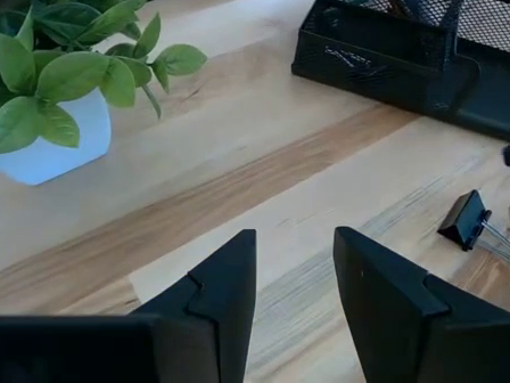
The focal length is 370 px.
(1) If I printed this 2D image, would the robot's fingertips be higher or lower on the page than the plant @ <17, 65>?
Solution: Lower.
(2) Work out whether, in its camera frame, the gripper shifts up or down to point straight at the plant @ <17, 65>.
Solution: Up.
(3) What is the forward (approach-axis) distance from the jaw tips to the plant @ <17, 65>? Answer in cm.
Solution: 3.5 cm.
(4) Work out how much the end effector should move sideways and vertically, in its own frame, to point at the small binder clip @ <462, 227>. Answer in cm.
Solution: Right 10.7 cm, down 4.4 cm.
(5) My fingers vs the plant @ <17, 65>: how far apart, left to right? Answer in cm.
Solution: Left 9.6 cm.
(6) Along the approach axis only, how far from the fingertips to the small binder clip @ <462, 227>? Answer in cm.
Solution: 9.9 cm.
